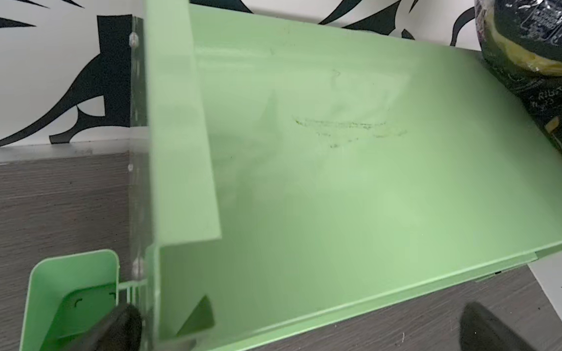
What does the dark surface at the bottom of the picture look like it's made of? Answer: Wood or wood-look flooring
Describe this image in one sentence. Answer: A smooth light green panel with a few dark scuffs fills most of the view, with a small green container at the lower left, a shiny dark package at the upper right, and a greyish-brown surface below.
What distance separates point (19, 122) from the camera? Answer: 407 mm
Camera-to-spot at pixel (66, 302) range? Answer: 348 mm
Please tell me the depth of point (115, 259) as seen from the camera. Answer: 302 mm
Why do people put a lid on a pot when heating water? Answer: A lid traps heat and steam, so the water boils faster and uses less energy.
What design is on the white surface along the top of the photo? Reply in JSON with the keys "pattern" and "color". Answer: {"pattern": "bold curved and pointed shapes", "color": "black"}
Camera distance of point (329, 114)? Answer: 221 mm
